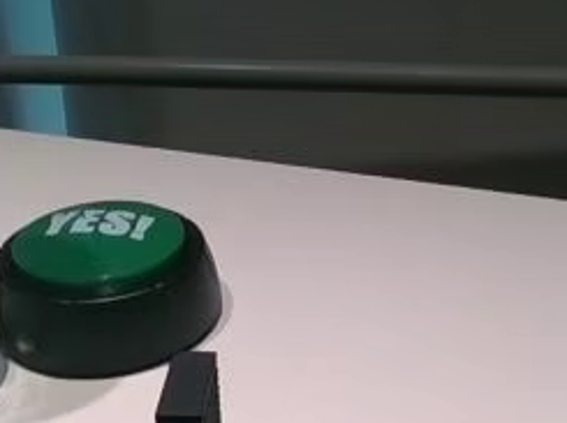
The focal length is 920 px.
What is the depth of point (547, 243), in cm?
40.8
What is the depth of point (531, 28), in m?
0.889
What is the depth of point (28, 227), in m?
0.341
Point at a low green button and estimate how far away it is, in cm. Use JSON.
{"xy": [107, 285], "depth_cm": 31.5}
